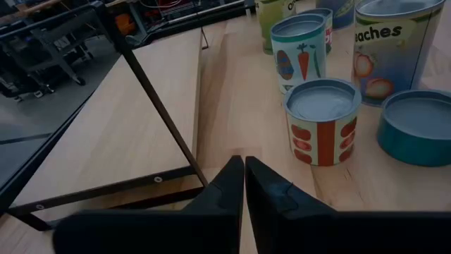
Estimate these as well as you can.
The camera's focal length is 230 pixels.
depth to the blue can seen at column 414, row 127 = 19.2 cm
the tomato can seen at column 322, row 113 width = 5.6 cm
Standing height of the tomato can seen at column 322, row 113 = 5.9 cm
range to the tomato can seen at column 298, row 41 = 25.5 cm
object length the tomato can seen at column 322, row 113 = 8.4 cm
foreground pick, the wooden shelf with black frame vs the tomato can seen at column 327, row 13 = The wooden shelf with black frame
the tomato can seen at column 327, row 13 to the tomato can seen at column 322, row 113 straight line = 22.9 cm
